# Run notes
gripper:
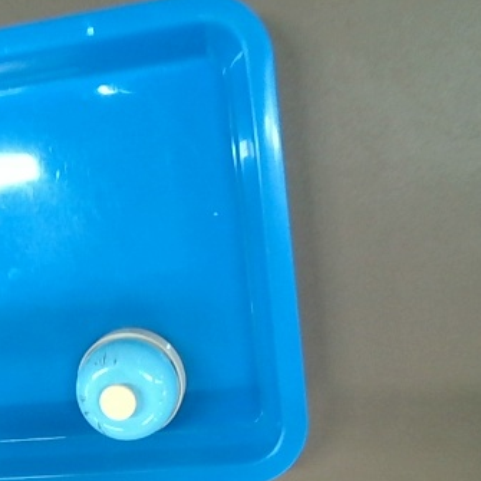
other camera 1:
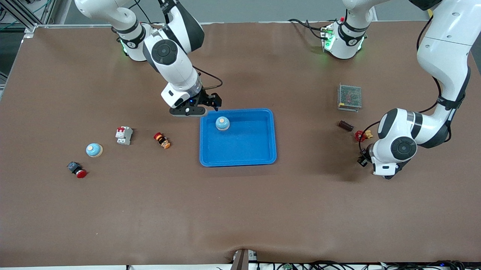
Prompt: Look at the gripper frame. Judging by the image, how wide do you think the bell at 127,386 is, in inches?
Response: 2.4 inches.

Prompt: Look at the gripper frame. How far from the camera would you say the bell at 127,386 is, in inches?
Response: 11.9 inches.

